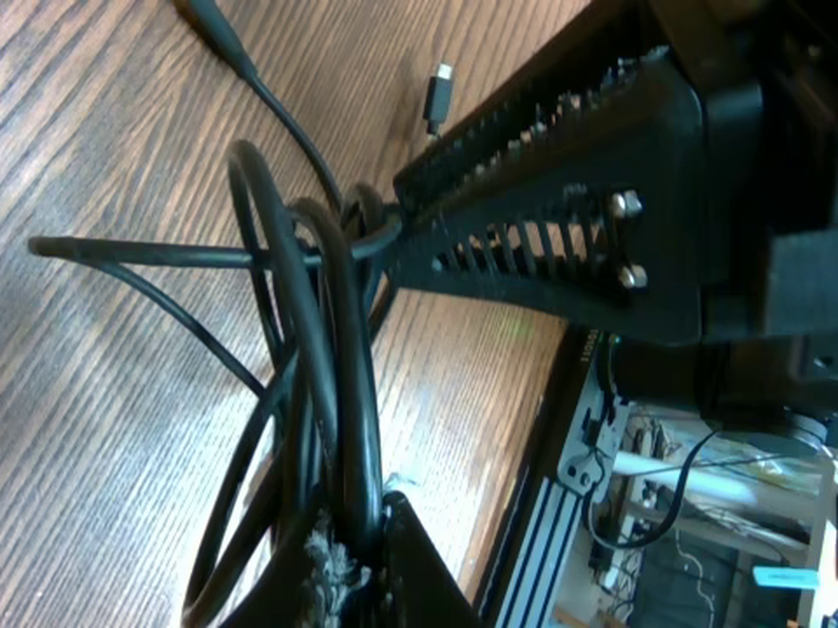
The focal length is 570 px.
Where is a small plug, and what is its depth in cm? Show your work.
Location: (439, 102)
Opposite edges: (432, 134), (444, 66)
Size in pixels = sqrt((444 - 432)^2 + (134 - 66)^2) = 69 px
Physical size: about 3.3 cm
Depth = focal length * physical size / size in pixels = 570 * 3.3 / 69 = 27.3 cm
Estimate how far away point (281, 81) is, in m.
0.242
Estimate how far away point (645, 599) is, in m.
2.250
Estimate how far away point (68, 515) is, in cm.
19.9
